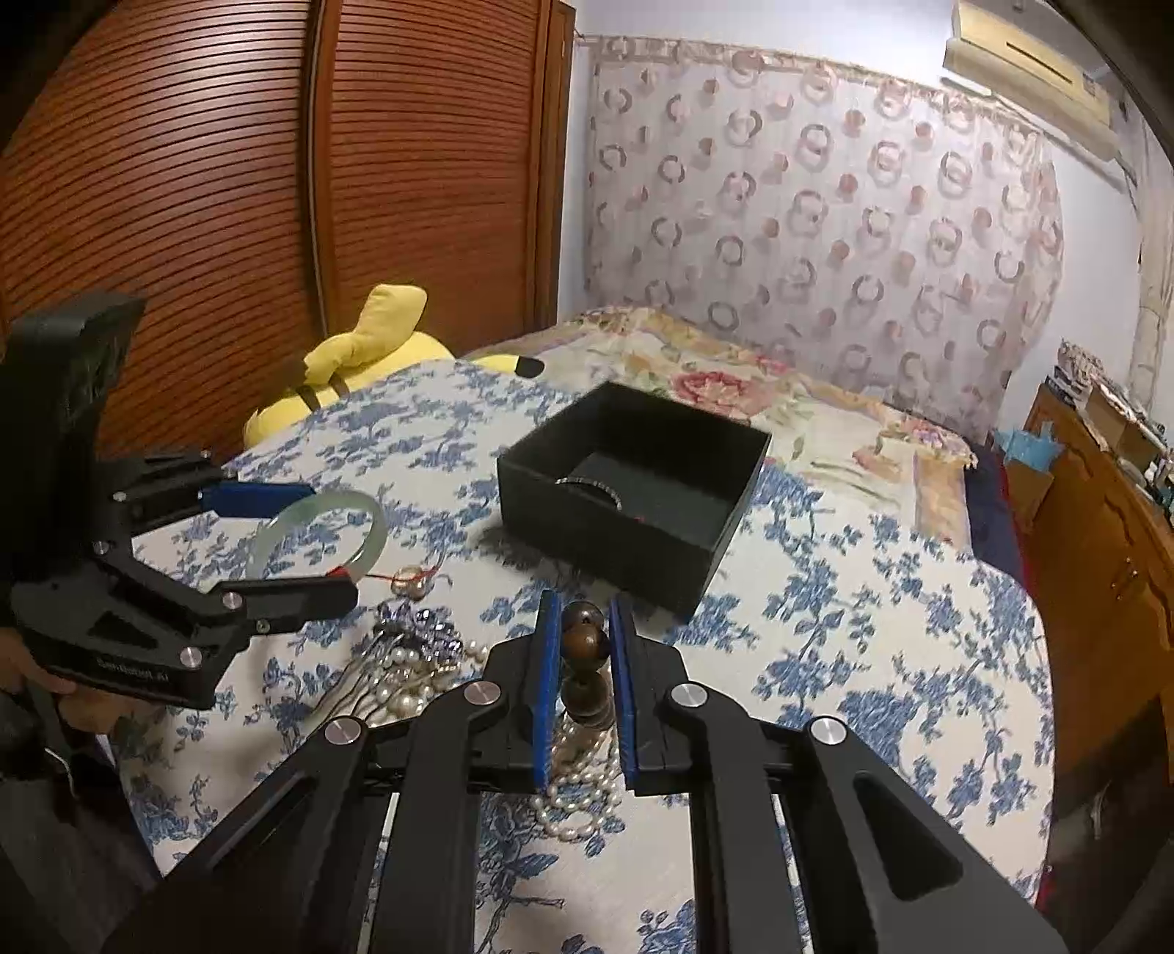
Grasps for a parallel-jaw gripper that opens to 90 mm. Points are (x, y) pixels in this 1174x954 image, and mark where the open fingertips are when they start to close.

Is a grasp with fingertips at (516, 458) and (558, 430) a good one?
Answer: No

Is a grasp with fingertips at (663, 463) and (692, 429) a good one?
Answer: Yes

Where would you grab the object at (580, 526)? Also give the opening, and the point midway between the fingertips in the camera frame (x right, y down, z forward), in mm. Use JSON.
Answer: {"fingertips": [[706, 497], [779, 525]], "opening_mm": 49, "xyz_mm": [97, 10, 266]}

